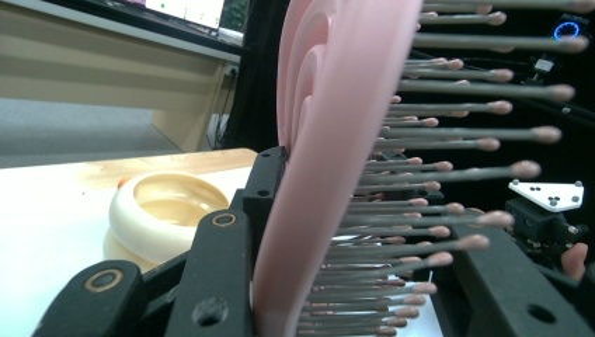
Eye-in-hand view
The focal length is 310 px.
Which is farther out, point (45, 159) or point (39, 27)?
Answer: Between point (45, 159) and point (39, 27), the greater distance from the camera belongs to point (45, 159).
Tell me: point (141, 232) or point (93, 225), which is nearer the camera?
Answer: Of point (141, 232) and point (93, 225), the shallower in depth is point (141, 232).
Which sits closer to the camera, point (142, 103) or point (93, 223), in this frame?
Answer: Weighing point (142, 103) against point (93, 223) for camera distance, the nearer is point (93, 223).
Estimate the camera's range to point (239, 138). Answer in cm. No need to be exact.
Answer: The estimated depth of point (239, 138) from the camera is 159 centimetres.
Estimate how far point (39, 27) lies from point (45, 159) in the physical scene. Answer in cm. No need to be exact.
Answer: Straight-line distance, point (45, 159) to point (39, 27): 63 centimetres.
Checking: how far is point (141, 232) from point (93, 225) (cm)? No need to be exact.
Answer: As the crow flies, point (141, 232) to point (93, 225) is 15 centimetres.
